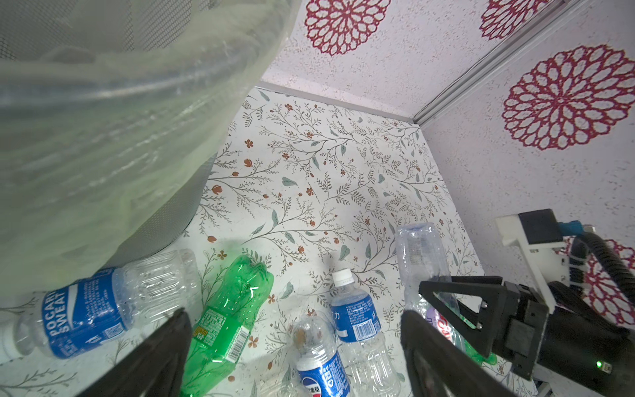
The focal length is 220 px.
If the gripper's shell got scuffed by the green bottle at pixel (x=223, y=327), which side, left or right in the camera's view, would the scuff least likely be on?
right

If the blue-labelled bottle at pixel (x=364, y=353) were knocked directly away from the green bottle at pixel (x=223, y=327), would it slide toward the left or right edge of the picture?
right

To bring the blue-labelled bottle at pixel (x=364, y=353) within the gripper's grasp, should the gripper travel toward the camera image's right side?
yes

